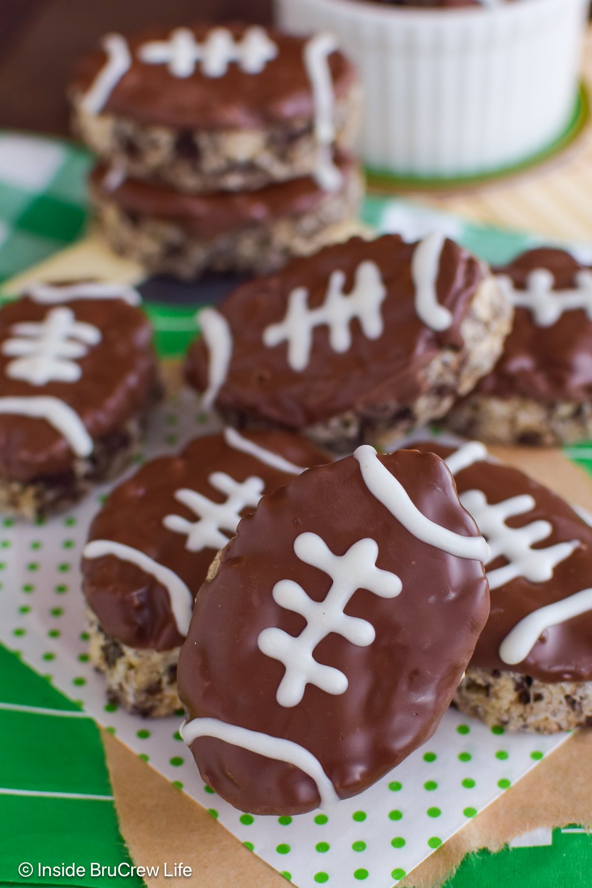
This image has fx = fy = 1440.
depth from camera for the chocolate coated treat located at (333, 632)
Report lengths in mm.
It's roughly 283 mm from the lens.

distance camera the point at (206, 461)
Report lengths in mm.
The depth is 347 mm.

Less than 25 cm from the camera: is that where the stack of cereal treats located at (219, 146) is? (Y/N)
N

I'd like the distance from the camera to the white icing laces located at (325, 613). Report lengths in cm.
It's roughly 28.3 cm from the lens.

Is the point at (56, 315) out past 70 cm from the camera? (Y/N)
N

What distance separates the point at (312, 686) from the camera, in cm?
It's roughly 28.0 cm from the lens.

